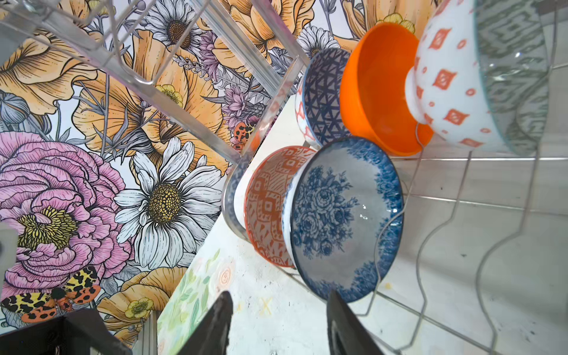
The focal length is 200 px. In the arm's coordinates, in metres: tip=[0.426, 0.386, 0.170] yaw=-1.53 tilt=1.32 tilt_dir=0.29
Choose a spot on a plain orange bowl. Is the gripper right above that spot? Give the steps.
Plain orange bowl: at (379, 46)
Going straight down, the gripper lands at: (394, 340)
Error right in the picture: about 0.107 m (measured in the arm's xy plane; from this camera angle, the point appears left of the landing spot)
Error up in the picture: about 0.184 m
Picture right, in the arm's axes = (cos(yaw), sin(yaw)) = (cos(-1.53), sin(-1.53)) = (0.041, -0.999)
Picture up, in the arm's axes = (-sin(yaw), cos(yaw)) = (0.999, 0.041)
Move = error right * picture right + error up * picture up = 0.107 * (0.041, -0.999) + 0.184 * (0.999, 0.041) = (0.188, -0.099) m
New position = tip + move = (0.426, 0.386) + (0.188, -0.099) = (0.614, 0.287) m
Distance to move = sqrt(0.188^2 + (-0.099)^2) = 0.212 m
Lined up (within 0.02 m)? 0.212 >= 0.02, so no
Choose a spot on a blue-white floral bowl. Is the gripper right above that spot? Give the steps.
Blue-white floral bowl: at (344, 195)
Going straight down, the gripper lands at: (394, 340)
Error right in the picture: about 0.018 m (measured in the arm's xy plane; from this camera angle, the point appears left of the landing spot)
Error up in the picture: about 0.103 m
Picture right, in the arm's axes = (cos(yaw), sin(yaw)) = (cos(-1.53), sin(-1.53)) = (0.041, -0.999)
Picture up, in the arm's axes = (-sin(yaw), cos(yaw)) = (0.999, 0.041)
Move = error right * picture right + error up * picture up = 0.018 * (0.041, -0.999) + 0.103 * (0.999, 0.041) = (0.104, -0.014) m
New position = tip + move = (0.426, 0.386) + (0.104, -0.014) = (0.530, 0.372) m
Distance to move = sqrt(0.104^2 + (-0.014)^2) = 0.105 m
Lined up (within 0.02 m)? 0.105 >= 0.02, so no
